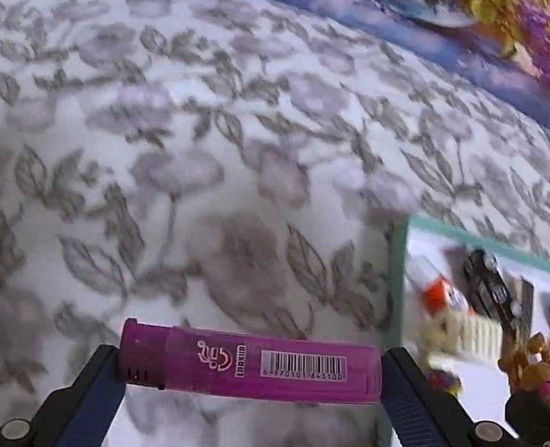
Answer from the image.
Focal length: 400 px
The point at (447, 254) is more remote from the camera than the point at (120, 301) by 7.7 cm.
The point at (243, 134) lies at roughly 30.6 cm from the camera.
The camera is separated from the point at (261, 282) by 25.3 cm.
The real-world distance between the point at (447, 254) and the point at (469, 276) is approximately 2.6 cm.
